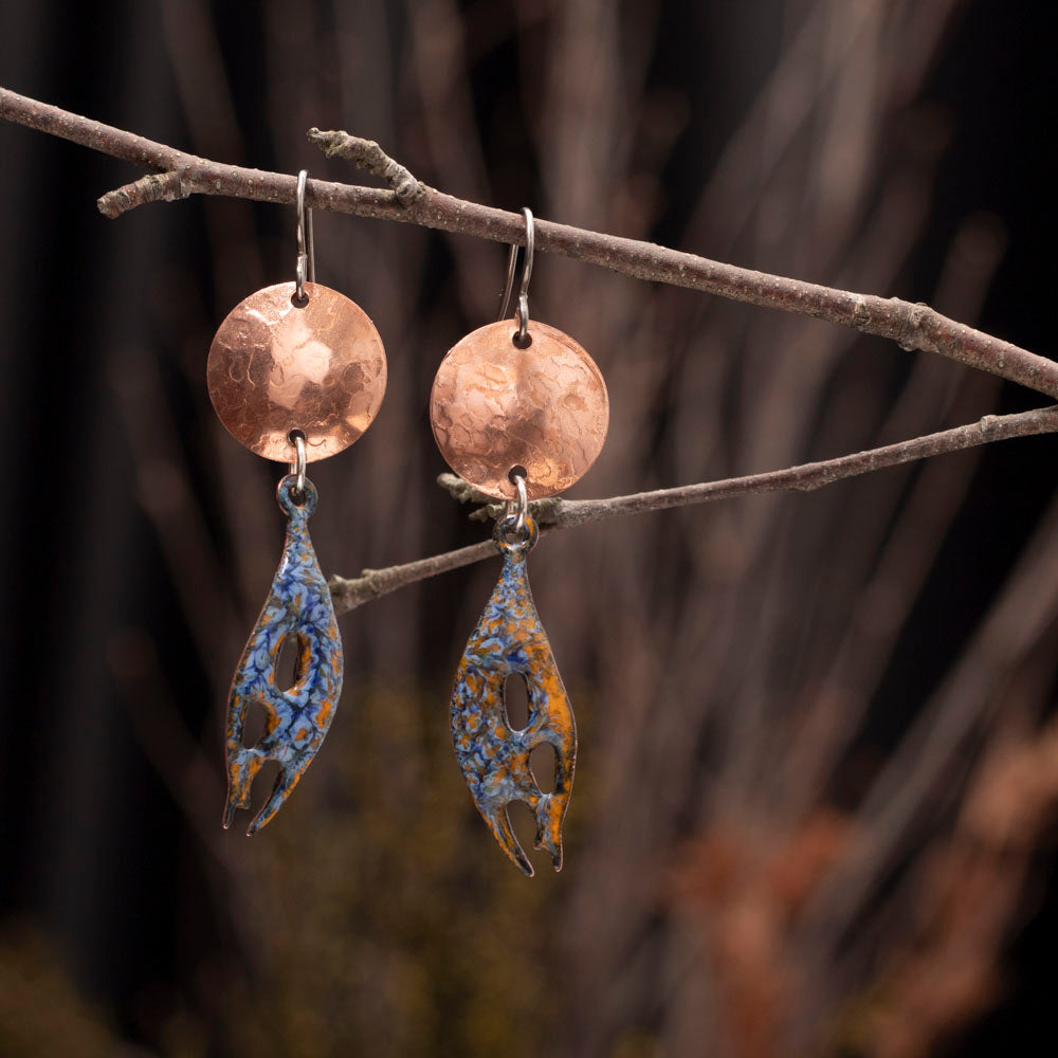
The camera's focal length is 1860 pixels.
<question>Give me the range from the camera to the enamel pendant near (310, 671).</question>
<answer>19.3 centimeters</answer>
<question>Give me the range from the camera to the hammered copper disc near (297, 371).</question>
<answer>19.9 centimeters</answer>
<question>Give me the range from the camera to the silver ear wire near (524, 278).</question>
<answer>19.0 centimeters</answer>
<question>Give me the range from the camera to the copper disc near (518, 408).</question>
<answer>19.8 centimeters</answer>
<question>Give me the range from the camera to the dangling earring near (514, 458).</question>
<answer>20.0 centimeters</answer>
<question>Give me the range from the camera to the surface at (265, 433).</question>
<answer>20.2 centimeters</answer>
